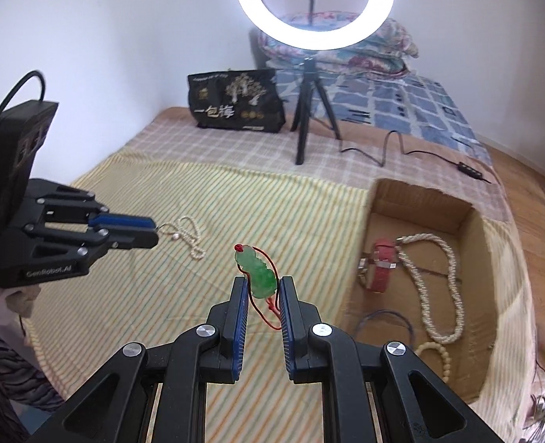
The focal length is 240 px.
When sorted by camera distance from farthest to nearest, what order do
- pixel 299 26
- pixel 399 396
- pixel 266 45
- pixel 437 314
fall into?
1. pixel 266 45
2. pixel 299 26
3. pixel 437 314
4. pixel 399 396

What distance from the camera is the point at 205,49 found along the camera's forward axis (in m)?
0.721

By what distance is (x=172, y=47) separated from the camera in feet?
1.915

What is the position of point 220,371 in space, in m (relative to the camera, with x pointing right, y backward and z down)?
(-0.016, -0.065, 0.047)

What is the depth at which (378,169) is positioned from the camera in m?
0.418

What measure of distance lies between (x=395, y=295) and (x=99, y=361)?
1.230ft

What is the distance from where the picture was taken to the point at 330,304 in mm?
255

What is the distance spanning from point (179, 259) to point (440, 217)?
1.234 feet

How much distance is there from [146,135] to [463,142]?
92.5cm

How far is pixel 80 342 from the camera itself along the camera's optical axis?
22.1cm

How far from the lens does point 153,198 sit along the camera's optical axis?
0.397 meters

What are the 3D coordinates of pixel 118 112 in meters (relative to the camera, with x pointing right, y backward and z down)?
(-0.417, -0.514, -0.301)

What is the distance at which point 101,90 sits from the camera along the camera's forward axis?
436mm

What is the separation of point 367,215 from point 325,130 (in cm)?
32.1

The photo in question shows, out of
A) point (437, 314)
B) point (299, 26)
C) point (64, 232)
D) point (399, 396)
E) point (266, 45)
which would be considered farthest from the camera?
point (266, 45)

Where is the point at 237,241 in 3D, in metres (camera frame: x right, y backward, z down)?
(-0.047, -0.322, 0.027)

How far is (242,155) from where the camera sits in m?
0.468

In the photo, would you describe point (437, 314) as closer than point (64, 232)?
No

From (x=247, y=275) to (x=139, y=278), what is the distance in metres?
0.238

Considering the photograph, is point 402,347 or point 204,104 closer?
point 402,347

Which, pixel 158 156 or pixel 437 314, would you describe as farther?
pixel 158 156

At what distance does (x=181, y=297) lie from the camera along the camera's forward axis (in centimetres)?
27.2

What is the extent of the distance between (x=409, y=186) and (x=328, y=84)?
73.1 centimetres
